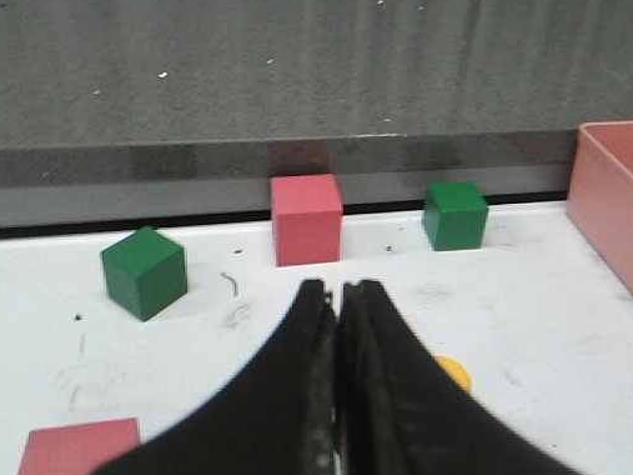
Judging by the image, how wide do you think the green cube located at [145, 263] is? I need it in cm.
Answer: 7.4 cm
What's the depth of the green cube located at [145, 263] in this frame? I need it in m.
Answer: 0.488 m
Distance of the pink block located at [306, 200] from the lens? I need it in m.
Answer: 0.554 m
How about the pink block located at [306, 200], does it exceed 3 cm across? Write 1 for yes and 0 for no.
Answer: 1
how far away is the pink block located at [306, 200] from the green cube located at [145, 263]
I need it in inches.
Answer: 5.8 in
